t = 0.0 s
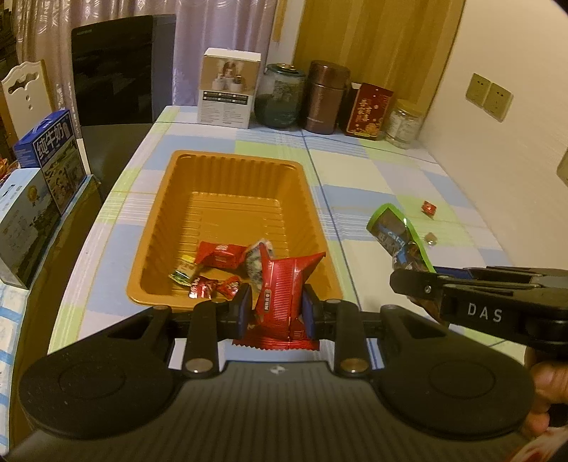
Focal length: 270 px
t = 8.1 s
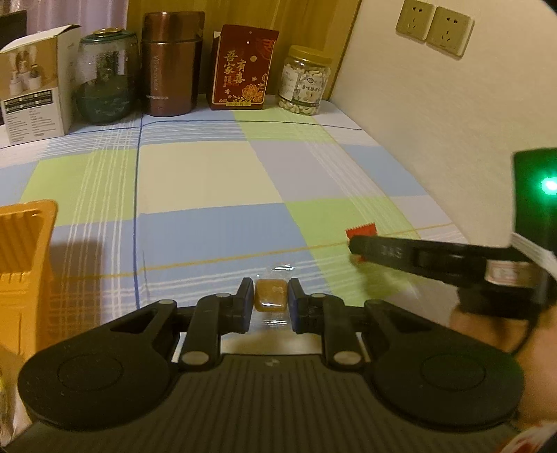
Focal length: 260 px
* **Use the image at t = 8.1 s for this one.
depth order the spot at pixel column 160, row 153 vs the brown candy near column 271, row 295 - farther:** The spot at pixel column 160, row 153
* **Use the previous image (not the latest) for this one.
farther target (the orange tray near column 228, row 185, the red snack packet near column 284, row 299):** The orange tray
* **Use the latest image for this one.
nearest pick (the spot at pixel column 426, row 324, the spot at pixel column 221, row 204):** The spot at pixel column 426, row 324
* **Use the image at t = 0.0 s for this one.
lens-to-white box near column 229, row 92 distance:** 22 in
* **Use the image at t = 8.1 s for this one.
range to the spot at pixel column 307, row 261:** 10 in
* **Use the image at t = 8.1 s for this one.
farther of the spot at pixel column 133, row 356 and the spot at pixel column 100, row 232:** The spot at pixel column 100, row 232
